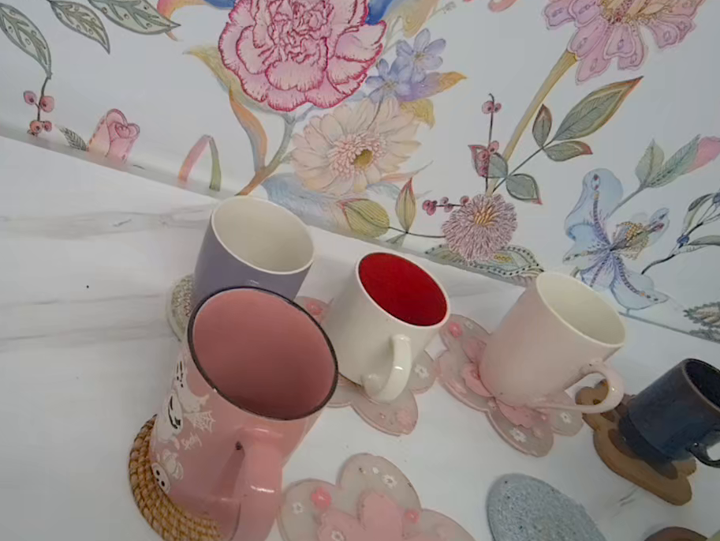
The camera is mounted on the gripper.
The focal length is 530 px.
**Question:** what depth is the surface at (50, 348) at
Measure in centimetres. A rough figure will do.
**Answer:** 35

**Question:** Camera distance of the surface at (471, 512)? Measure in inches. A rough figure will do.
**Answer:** 17

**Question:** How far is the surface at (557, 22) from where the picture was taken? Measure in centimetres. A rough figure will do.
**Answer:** 61

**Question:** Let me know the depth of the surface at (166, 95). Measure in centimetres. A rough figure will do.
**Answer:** 56

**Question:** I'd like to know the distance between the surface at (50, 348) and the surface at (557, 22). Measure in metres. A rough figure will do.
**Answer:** 0.55

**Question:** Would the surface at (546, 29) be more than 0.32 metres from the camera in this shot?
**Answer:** yep

